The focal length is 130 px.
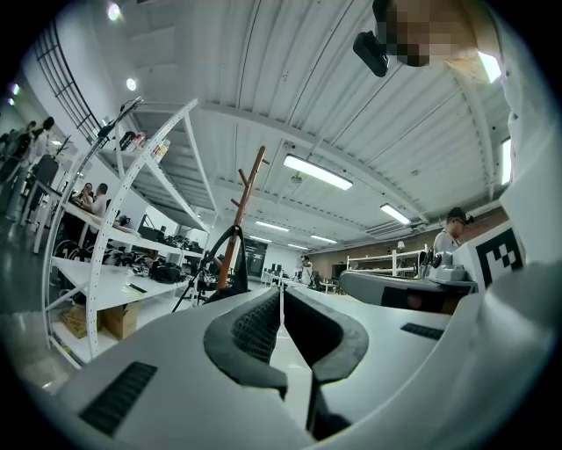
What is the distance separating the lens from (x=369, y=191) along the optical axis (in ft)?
8.245

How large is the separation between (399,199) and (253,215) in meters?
4.293

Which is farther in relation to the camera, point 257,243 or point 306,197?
point 257,243

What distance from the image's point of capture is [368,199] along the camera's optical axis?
9.170 ft

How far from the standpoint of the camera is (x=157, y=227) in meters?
4.037

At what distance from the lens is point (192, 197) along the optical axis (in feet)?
6.272

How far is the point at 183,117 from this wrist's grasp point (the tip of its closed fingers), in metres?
1.116

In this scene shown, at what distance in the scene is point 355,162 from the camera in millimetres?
1858

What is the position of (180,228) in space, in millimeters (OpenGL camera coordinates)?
(-1932, -67, -2204)

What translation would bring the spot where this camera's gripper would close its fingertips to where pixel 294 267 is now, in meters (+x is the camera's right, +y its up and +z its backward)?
(0.543, -1.664, -5.012)

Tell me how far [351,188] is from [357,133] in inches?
50.64

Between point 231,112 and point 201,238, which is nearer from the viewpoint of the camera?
point 231,112

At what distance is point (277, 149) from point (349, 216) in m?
2.886

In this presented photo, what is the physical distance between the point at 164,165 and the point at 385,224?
5351 mm

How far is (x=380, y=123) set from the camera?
1236 millimetres

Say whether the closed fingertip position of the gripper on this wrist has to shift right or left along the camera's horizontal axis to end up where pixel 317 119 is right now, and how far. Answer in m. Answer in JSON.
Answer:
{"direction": "right", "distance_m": 0.478}

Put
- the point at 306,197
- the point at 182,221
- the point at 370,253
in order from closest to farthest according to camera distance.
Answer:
the point at 182,221
the point at 306,197
the point at 370,253

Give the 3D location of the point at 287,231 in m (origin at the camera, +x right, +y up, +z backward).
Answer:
(0.251, -0.259, -4.870)

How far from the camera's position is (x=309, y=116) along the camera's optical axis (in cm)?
144.2

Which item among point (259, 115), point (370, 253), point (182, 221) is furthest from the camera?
point (370, 253)

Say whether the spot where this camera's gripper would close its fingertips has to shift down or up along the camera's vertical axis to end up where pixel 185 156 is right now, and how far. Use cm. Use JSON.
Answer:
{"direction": "up", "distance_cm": 69.8}

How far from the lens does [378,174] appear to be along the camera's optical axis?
2.027 metres

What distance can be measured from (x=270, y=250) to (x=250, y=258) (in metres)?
0.834

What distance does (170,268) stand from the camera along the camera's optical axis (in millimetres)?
1258

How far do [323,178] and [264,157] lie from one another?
1148 millimetres

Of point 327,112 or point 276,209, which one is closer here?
point 327,112

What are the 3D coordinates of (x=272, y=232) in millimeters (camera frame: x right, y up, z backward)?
(-311, -303, -5056)
